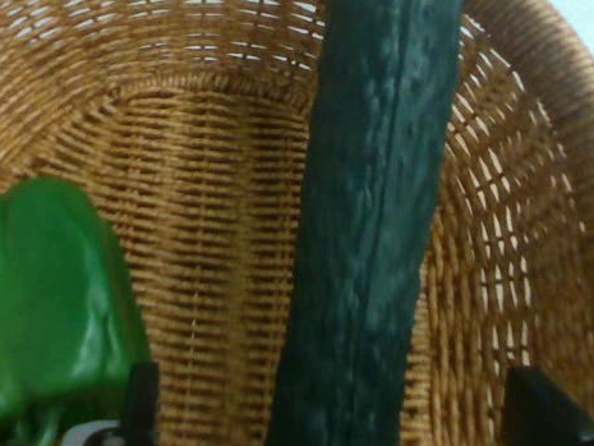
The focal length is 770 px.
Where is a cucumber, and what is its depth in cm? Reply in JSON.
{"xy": [387, 65], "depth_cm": 19.7}
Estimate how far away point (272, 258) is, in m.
0.29
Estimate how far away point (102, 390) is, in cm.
22.3
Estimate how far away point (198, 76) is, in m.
0.33
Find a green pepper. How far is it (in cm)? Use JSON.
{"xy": [30, 340], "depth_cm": 22.2}
